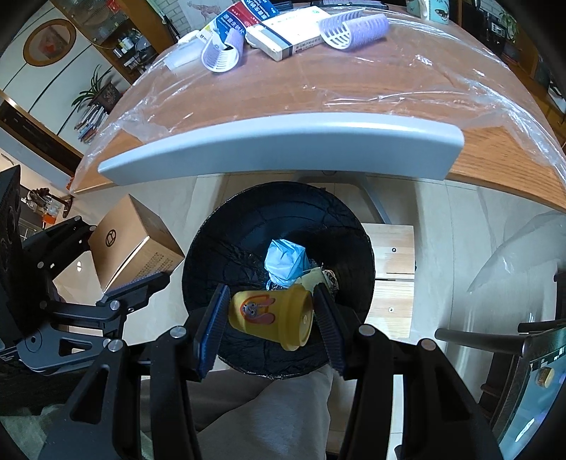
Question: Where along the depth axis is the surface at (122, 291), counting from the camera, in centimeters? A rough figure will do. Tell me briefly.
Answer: It's about 12 cm away.

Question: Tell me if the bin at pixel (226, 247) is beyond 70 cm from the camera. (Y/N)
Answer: N.

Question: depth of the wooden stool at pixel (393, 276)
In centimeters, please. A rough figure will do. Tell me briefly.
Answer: Somewhere near 40 cm.

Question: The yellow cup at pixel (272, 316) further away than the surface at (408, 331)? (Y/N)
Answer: N.

